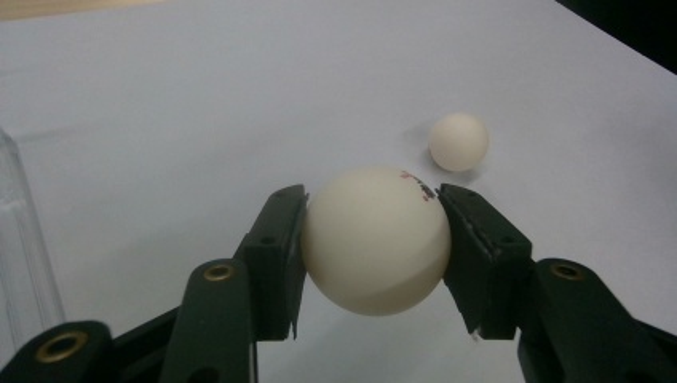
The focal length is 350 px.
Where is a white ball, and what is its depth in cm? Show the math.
Position in the image: (459, 134)
Opposite edges: (430, 142), (487, 142)
Span in the image = 487 - 430 = 57 px
True span ≈ 3.6 cm
Depth = focal length * true span / span in the image = 350 * 3.6 / 57 = 22.1 cm
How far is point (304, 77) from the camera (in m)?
0.274
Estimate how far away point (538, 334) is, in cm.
6.4
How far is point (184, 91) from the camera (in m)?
0.241
